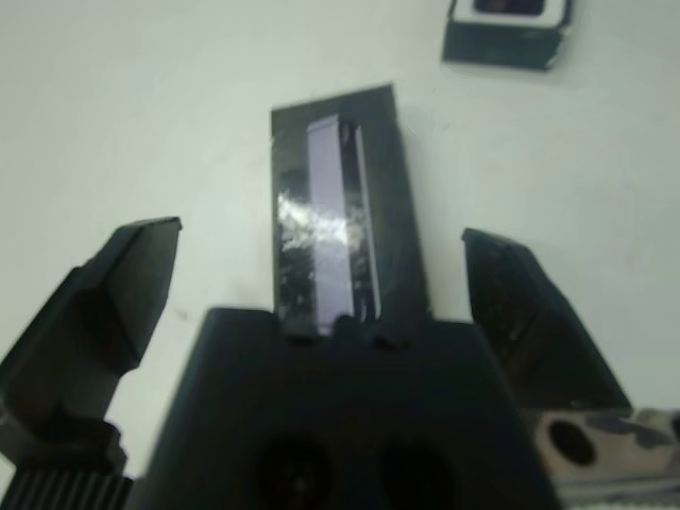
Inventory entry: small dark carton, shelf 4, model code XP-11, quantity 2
Am I right that the spot at x=221, y=116 is closer to the camera than the point at x=329, y=190, or not?
Answer:
no
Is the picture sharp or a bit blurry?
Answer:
A bit blurry
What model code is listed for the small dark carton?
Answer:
XP-11
the spot at x=264, y=275 further than 9 cm from cam
Answer:
yes
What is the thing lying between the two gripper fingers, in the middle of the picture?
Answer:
A dark box with a picture on it
Does the spot at x=673, y=237 or the spot at x=146, y=129 sit farther from the camera?
Answer:
the spot at x=146, y=129
The spot at x=44, y=64 closer than the spot at x=192, y=283?
Answer:
no
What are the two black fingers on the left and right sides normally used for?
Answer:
They are used for grasping and holding objects.
